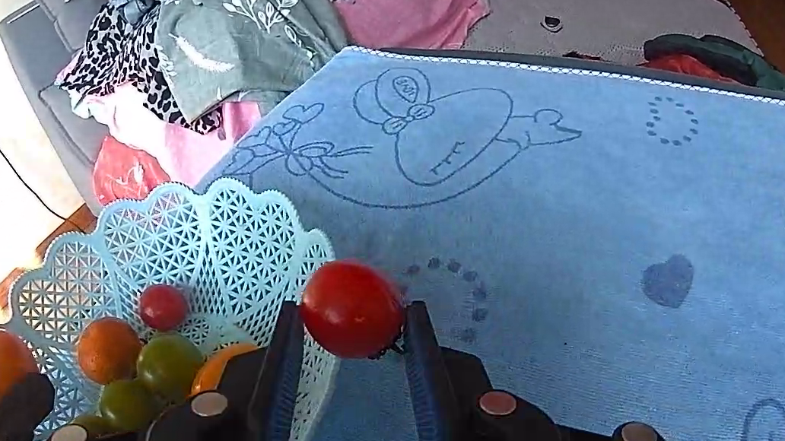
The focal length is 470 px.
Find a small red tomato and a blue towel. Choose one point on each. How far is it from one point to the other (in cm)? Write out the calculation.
Small red tomato: pixel (352, 310), depth ≈ 11.3 cm
Blue towel: pixel (732, 272), depth ≈ 19.5 cm
Difference in the image plane ≈ 21.4 cm
Depth difference = 19.5 − 11.3 = 8.2 cm
Distance = √(difference in the image plane² + depth difference²) = √(21.4² + 8.2²) = 22.9 cm
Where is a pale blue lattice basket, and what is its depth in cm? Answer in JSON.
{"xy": [233, 248], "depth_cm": 26.0}
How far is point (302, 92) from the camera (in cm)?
43.1
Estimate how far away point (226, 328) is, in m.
0.246
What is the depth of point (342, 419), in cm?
19.6
